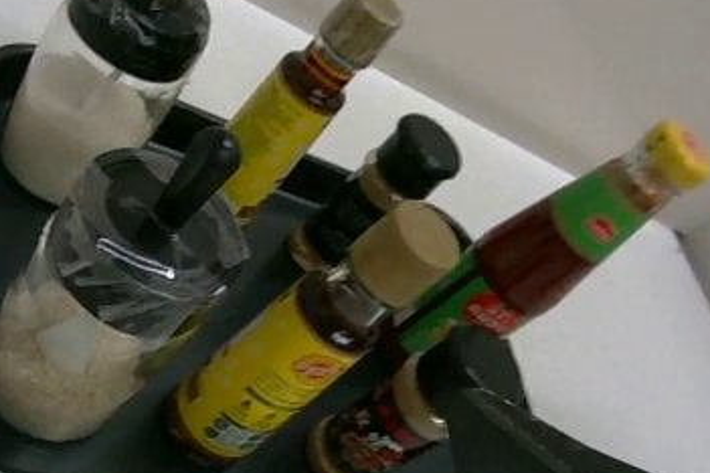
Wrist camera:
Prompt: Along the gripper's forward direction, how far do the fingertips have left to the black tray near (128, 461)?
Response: 3.3 in

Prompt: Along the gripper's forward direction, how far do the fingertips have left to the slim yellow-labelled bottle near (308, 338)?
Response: 3.7 in

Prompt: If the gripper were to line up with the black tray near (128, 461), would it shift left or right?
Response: left

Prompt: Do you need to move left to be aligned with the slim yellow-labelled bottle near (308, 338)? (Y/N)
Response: N

